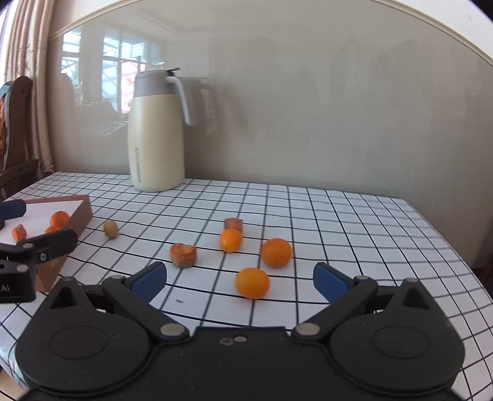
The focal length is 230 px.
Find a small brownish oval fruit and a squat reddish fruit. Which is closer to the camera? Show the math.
Small brownish oval fruit: pixel (110, 229), depth: about 31.9 cm
Squat reddish fruit: pixel (183, 254), depth: about 27.5 cm
Depths: 27.5 < 31.9
Answer: squat reddish fruit
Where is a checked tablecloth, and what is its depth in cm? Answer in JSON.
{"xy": [308, 216], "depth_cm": 42.4}
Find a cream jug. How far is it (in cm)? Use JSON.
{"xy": [156, 132], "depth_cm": 44.7}
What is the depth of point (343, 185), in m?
0.56
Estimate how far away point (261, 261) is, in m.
0.30
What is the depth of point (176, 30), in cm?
45.6
